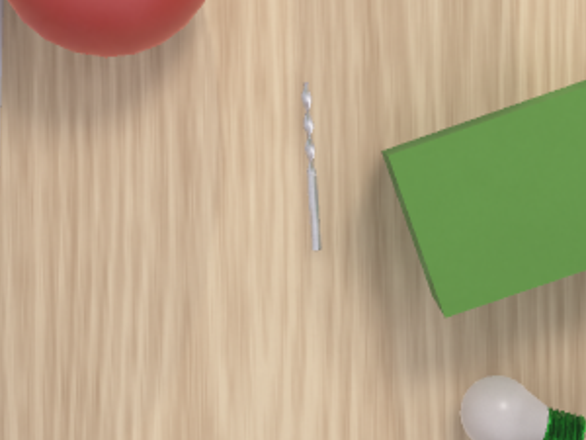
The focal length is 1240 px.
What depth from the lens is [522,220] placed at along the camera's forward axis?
41.9cm

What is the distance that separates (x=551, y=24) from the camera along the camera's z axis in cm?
46.2

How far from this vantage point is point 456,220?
0.419m

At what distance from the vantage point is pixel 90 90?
0.469 metres
